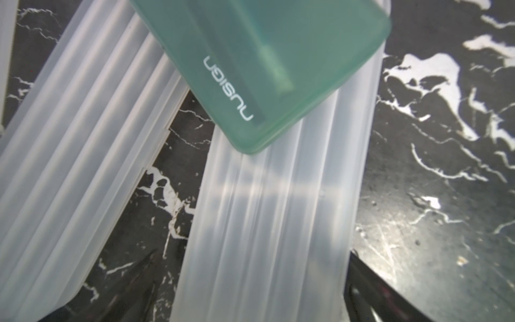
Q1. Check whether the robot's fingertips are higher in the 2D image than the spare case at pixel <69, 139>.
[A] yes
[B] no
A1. [B] no

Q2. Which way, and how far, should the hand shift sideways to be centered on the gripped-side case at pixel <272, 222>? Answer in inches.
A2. Right by 0.4 in.

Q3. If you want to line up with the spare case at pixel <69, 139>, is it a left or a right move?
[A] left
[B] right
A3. [A] left

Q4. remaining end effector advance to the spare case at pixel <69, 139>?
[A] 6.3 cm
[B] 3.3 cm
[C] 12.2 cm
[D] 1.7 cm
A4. [B] 3.3 cm

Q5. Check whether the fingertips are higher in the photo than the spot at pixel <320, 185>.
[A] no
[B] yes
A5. [A] no

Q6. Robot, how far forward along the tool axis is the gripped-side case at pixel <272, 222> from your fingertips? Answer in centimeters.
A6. 0.9 cm.

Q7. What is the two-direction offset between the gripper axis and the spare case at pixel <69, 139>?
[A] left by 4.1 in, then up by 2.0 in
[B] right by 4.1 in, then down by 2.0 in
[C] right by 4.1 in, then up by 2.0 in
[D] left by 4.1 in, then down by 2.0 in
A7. [A] left by 4.1 in, then up by 2.0 in

